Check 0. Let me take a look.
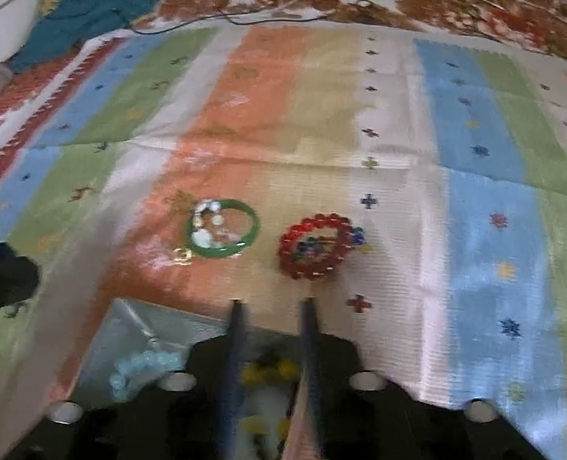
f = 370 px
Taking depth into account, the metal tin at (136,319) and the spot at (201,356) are 7.1 inches apart.
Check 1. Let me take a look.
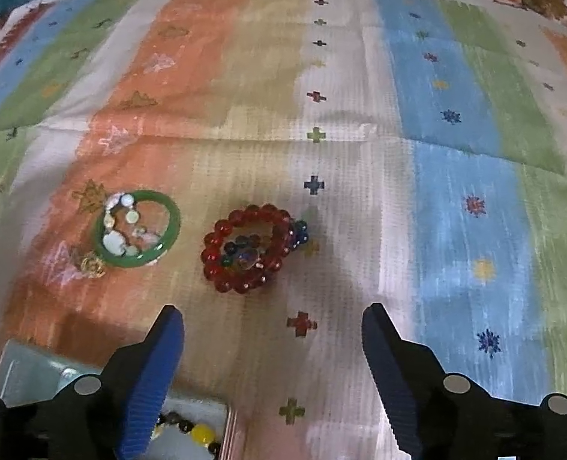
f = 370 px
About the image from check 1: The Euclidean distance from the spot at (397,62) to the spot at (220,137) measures 8.9 inches.
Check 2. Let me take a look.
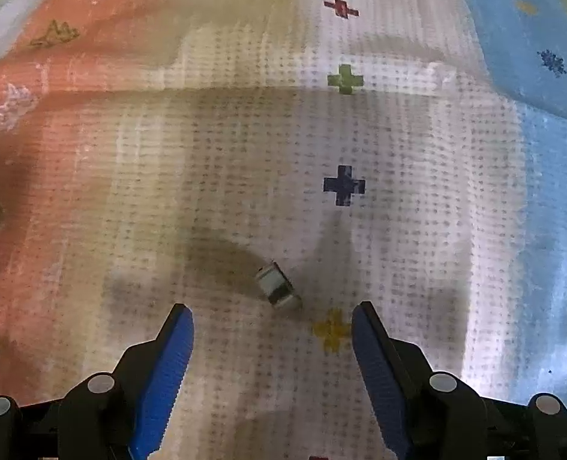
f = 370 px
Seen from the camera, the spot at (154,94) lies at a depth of 6.3 inches.
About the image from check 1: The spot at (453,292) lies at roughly 9.6 inches from the camera.
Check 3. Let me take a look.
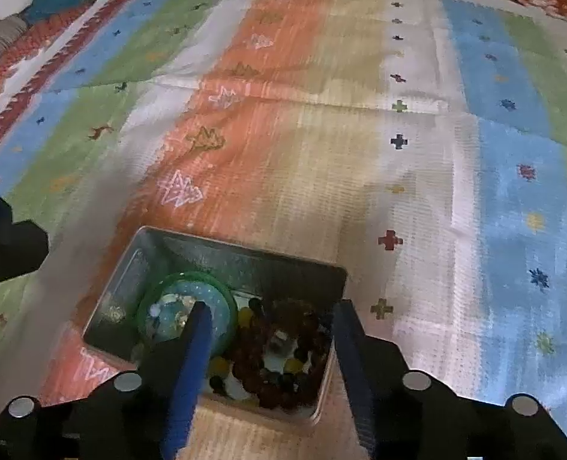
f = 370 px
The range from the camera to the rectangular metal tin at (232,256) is 8.9 inches.
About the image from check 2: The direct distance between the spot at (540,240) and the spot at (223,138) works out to 5.7 inches.
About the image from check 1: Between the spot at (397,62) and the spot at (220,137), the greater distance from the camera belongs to the spot at (397,62).
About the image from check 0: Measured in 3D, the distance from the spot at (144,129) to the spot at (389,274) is 14.0 inches.
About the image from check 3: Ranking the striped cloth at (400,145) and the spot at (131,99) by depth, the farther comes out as the spot at (131,99).
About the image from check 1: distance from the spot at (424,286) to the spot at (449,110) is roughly 7.9 inches
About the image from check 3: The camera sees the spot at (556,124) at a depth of 13.5 inches.
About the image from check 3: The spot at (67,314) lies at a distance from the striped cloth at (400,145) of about 12.8 inches.
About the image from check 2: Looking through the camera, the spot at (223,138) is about 5.9 inches away.
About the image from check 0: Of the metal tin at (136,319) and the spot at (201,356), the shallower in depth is the spot at (201,356).
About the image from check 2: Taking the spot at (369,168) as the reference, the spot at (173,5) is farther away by 1.5 inches.
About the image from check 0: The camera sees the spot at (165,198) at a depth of 14.6 inches.
